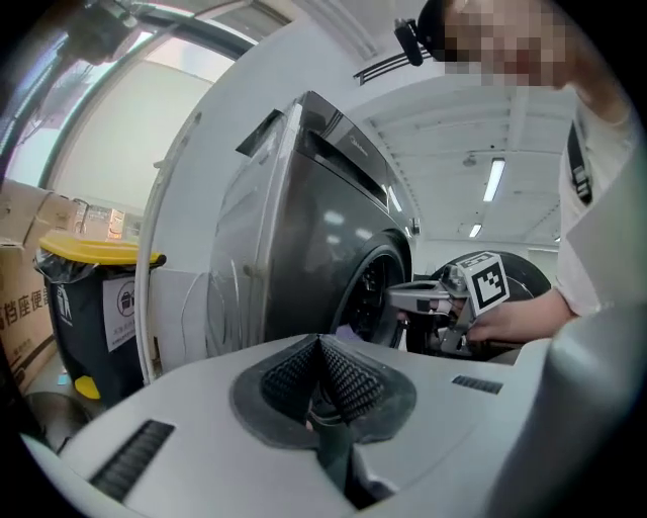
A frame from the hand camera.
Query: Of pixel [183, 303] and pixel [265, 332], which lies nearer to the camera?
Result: pixel [265, 332]
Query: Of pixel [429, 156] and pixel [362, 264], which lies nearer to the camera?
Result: pixel [362, 264]
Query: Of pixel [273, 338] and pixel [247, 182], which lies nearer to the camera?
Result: pixel [273, 338]
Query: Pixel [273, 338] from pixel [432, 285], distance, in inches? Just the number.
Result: 9.8
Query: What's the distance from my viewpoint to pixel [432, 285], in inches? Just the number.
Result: 8.8
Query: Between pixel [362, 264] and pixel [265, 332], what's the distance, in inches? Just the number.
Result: 7.0
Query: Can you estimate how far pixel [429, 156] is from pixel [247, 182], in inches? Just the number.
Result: 125.9
